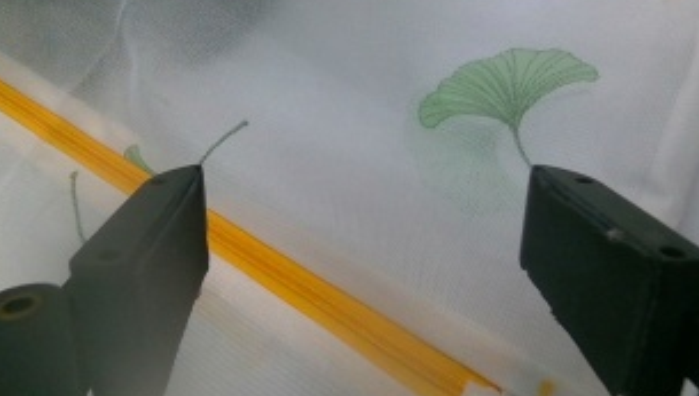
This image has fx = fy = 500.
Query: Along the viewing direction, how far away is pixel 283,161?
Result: 174 millimetres
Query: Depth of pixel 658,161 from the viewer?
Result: 152 millimetres
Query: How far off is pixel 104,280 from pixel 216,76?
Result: 144 millimetres
